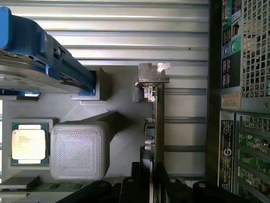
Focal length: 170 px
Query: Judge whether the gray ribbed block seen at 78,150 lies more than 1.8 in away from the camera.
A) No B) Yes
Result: B
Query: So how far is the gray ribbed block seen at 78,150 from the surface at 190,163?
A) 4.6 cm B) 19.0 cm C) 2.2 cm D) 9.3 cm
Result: B
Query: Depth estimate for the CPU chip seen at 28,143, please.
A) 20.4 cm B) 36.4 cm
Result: A
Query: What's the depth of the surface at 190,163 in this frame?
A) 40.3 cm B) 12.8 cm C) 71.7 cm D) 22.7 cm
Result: D
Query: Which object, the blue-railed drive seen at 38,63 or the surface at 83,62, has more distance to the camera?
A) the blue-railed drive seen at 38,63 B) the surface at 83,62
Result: B
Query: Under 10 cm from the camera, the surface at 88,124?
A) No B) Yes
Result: B
